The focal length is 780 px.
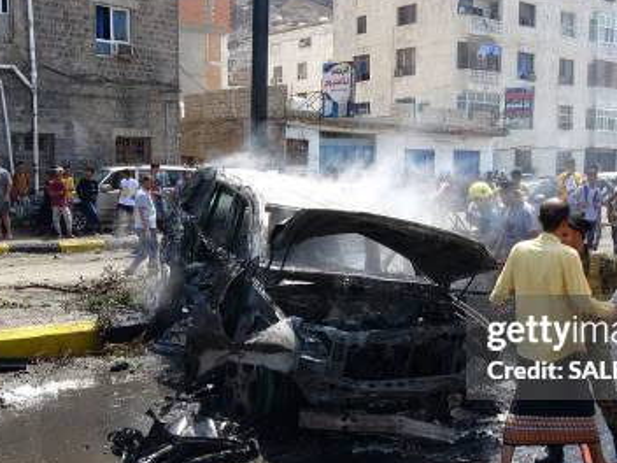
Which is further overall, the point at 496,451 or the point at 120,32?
the point at 120,32

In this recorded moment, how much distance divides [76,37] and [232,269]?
55.4 feet

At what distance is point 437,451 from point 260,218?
205cm

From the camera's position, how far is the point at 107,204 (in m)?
18.3

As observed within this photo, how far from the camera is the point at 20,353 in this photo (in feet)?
24.1

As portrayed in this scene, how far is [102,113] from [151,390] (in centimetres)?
1632

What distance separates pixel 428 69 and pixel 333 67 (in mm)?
15775

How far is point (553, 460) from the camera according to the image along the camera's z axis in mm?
4714

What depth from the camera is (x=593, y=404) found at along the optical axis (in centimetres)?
416

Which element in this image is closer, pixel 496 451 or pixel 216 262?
pixel 496 451

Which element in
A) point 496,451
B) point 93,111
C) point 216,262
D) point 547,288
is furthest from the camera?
point 93,111

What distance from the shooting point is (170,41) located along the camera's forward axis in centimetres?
2303

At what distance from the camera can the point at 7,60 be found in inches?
784

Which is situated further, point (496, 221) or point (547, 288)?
point (496, 221)

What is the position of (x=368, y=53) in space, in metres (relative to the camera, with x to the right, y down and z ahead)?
(3.58, -10.45, 46.10)

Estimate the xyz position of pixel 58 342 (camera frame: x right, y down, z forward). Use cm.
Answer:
(-234, 105, 755)

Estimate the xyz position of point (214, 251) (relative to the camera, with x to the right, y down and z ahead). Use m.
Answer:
(-0.77, 0.17, 6.52)

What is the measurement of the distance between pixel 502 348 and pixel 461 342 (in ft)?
2.40

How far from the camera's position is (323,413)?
4.98 metres

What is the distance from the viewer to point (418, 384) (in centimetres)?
501

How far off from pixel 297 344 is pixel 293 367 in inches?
5.5

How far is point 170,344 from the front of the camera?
7.38m

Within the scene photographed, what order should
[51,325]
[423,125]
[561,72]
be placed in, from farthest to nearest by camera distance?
[561,72], [423,125], [51,325]
